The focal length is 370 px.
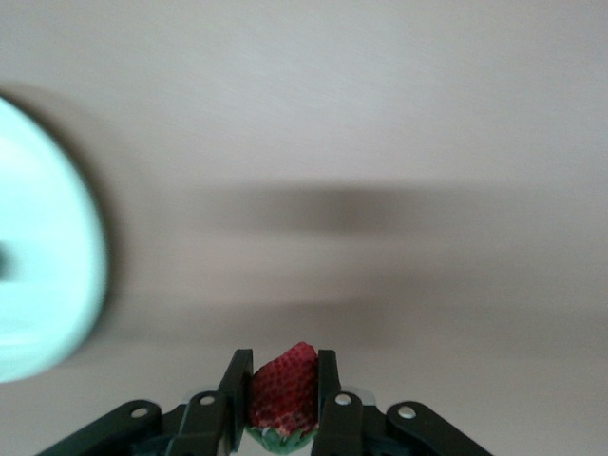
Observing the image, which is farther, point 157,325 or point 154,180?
point 157,325

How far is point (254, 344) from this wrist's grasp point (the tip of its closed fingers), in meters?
0.095

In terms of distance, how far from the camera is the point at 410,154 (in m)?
0.218

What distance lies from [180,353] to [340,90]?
0.674 ft

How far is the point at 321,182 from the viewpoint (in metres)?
0.225

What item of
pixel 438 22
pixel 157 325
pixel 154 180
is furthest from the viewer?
pixel 157 325

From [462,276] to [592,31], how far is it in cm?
15.1

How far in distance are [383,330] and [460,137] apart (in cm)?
13.1

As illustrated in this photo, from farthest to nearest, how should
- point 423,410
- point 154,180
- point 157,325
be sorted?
point 157,325, point 154,180, point 423,410

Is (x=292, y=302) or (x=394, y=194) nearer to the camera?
(x=394, y=194)

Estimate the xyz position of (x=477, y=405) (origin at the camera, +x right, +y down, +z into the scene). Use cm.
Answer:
(11.9, 12.1, 25.6)

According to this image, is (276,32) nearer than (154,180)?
Yes

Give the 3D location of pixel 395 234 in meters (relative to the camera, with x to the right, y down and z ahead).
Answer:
(0.055, 0.001, 0.230)

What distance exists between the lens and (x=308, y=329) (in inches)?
9.82

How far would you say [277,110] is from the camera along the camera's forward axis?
8.53 inches

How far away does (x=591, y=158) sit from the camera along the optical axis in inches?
8.37

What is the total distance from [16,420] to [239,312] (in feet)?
0.665

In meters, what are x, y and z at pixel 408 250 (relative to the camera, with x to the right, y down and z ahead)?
(0.064, 0.011, 0.232)

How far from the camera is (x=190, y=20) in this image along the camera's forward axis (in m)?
0.207

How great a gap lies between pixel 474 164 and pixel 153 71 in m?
0.197

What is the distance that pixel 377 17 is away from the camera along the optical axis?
201 mm

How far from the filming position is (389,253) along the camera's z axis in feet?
0.766

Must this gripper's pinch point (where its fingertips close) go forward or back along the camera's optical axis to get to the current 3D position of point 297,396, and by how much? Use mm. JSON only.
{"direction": "back", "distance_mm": 31}

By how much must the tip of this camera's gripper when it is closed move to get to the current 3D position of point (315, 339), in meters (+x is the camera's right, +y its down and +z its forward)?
(0.016, 0.011, 0.087)

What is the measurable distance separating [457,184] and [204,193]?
15.5 centimetres

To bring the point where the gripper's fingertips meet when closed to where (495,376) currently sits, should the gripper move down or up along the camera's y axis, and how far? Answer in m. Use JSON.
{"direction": "down", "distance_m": 0.037}

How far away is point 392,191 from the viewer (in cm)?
22.4
